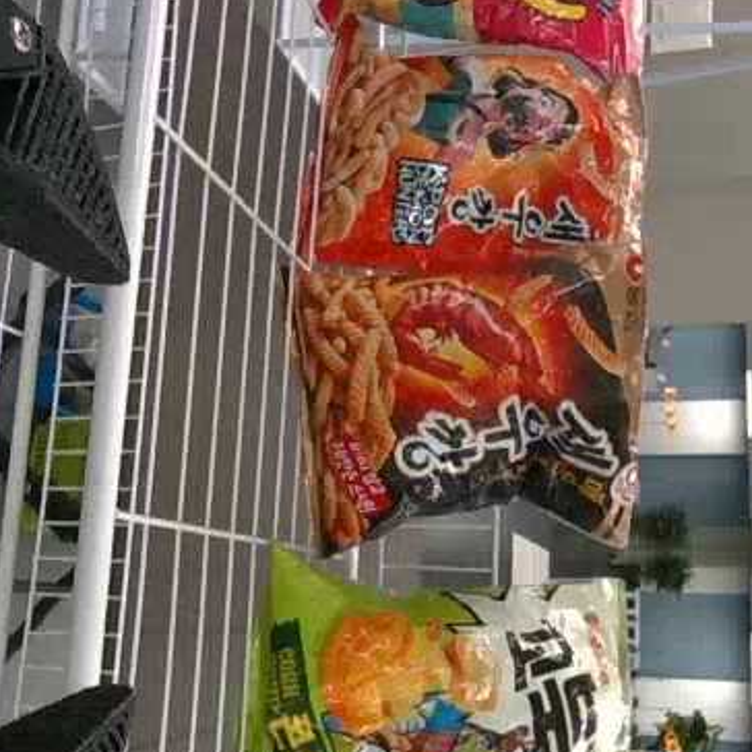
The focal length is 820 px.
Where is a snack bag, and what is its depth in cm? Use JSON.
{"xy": [453, 717], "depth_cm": 41.8}
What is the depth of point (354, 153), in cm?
48.6
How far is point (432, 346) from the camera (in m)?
0.431
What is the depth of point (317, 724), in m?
0.405
